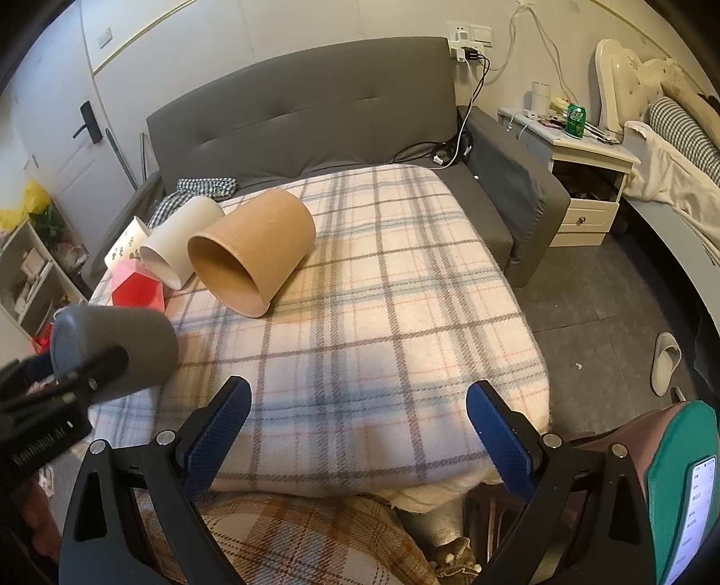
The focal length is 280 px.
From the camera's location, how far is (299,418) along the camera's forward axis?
0.547ft

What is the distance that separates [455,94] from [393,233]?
0.811 m

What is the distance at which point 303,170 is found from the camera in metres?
0.880

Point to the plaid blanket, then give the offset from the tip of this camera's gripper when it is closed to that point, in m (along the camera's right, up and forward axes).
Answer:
[383,315], offset (0.017, 0.026, 0.082)

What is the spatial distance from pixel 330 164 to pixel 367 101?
0.851 feet

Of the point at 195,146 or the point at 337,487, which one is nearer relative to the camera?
the point at 337,487

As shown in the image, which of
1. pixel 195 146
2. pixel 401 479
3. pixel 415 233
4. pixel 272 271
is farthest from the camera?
pixel 195 146

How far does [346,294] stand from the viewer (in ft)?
0.757

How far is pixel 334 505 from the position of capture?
147 mm

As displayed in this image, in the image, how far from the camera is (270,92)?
685mm

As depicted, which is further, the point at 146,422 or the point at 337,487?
the point at 146,422

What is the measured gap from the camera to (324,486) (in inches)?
5.33

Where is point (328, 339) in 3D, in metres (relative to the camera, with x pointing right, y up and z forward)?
(-0.023, -0.027, 0.205)

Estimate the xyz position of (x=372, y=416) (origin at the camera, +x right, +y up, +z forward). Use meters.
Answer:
(0.008, -0.071, 0.162)

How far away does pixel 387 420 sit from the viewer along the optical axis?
15.9 cm

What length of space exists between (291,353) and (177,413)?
0.369 ft

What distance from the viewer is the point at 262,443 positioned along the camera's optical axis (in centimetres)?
15.7

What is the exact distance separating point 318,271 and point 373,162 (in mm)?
757
